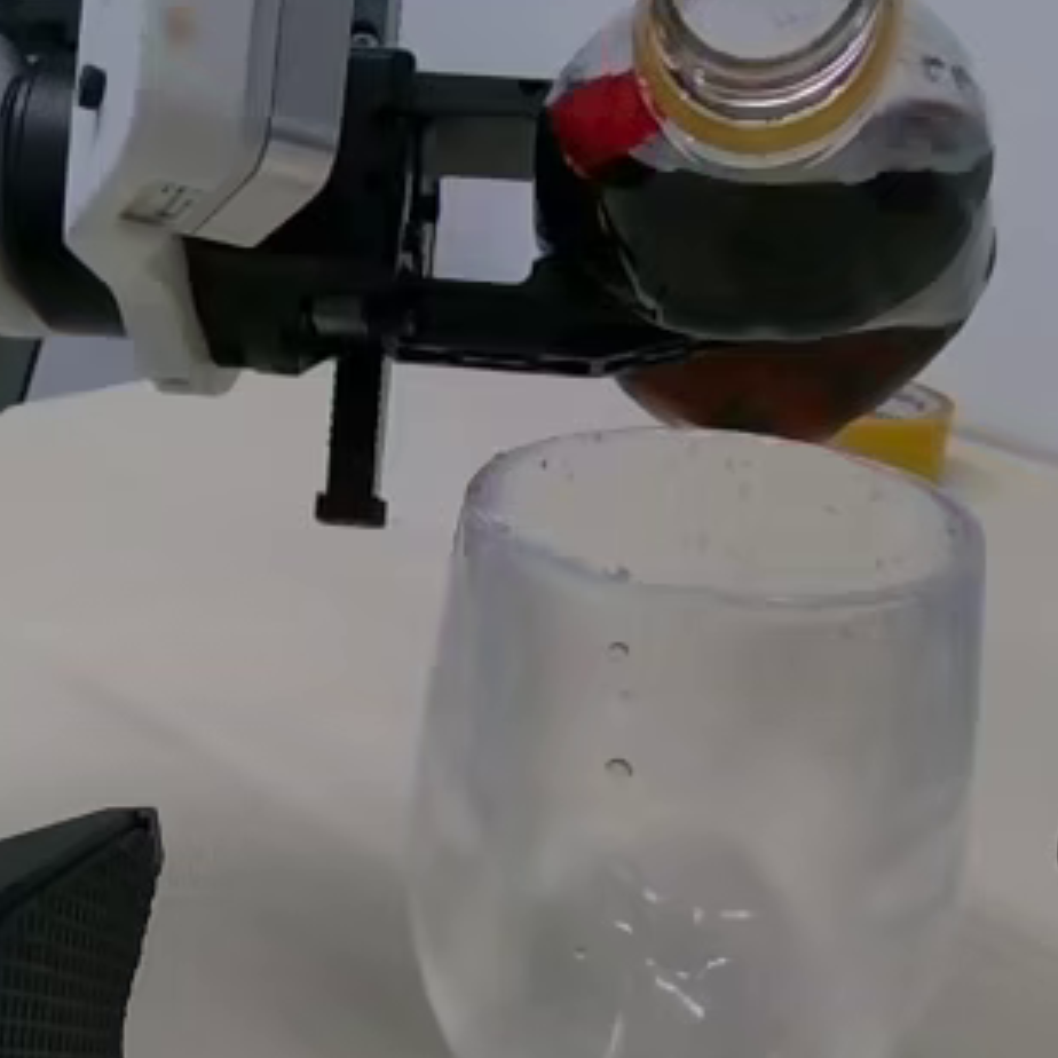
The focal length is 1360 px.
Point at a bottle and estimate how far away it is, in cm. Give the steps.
Position in the image: (771, 145)
Edge pixels: (537, 168), (991, 168)
Apparent size = 991 - 537 = 454 px
Physical size ~ 6.8 cm
Depth = focal length * physical size / apparent size = 1360 * 6.8 / 454 = 20.4 cm
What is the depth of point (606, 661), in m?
0.159
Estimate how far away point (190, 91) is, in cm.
18.0
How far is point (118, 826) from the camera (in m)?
0.097
